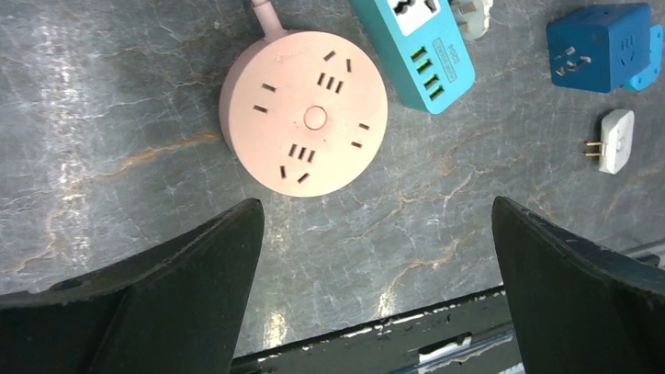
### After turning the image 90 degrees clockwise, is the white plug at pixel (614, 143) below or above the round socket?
Below.

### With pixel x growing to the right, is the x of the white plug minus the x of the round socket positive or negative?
Positive.

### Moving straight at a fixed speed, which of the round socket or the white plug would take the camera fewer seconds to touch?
The round socket.

